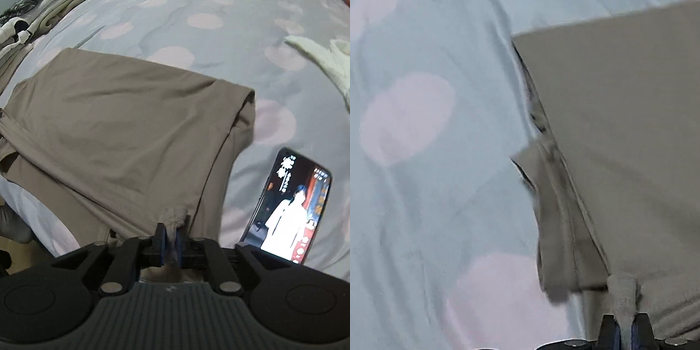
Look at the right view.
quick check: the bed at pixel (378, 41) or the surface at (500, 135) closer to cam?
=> The surface at (500, 135) is nearer.
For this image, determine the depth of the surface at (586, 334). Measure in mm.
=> It's 189 millimetres away.
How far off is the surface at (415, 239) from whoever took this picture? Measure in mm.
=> Around 231 millimetres.
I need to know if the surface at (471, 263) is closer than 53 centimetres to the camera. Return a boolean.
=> True
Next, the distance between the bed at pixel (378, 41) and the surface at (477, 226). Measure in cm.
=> Estimated: 19.6 centimetres.
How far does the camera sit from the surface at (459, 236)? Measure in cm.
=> It's 22.8 centimetres away.
